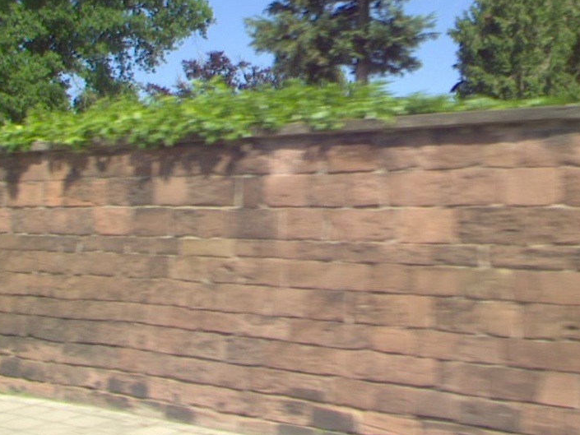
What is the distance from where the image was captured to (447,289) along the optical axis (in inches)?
183

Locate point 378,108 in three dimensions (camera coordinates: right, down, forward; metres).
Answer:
(0.57, -0.67, 5.13)

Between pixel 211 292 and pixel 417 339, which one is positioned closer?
pixel 417 339

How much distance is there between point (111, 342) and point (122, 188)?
113cm

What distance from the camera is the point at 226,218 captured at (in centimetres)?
555

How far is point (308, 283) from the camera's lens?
17.0ft

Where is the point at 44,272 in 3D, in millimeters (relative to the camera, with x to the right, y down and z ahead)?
(-1999, 428, 6617)

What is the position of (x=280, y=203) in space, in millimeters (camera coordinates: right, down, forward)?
(-64, -87, 5308)

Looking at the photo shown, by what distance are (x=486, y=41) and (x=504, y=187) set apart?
1921 centimetres

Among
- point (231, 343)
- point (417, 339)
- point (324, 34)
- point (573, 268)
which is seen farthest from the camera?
point (324, 34)

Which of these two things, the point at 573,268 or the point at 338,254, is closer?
the point at 573,268

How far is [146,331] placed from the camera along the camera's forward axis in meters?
5.92

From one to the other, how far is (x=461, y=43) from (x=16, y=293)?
16.8 meters

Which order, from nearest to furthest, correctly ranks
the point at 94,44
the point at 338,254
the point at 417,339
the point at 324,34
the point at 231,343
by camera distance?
the point at 417,339
the point at 338,254
the point at 231,343
the point at 324,34
the point at 94,44

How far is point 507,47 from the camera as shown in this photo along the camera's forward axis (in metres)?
20.6

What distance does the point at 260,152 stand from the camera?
544cm

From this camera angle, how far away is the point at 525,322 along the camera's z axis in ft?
14.5

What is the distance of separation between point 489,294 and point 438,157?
826 mm

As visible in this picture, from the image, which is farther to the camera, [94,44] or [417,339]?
[94,44]

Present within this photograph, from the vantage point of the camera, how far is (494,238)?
177 inches

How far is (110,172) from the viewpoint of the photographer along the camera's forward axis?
620 cm

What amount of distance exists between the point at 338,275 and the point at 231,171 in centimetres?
110

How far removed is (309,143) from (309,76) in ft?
23.8
